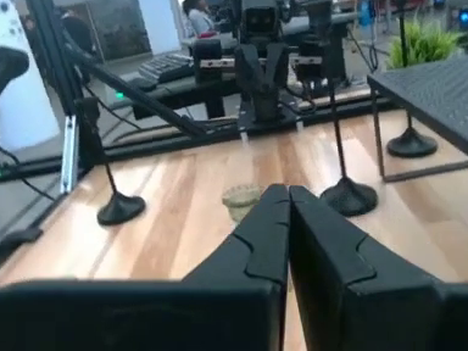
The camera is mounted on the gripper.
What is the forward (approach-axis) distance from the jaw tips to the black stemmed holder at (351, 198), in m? 0.303 m.
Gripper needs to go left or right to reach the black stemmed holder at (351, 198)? Right.
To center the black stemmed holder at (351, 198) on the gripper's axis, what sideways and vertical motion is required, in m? 0.105 m right, 0.174 m down.
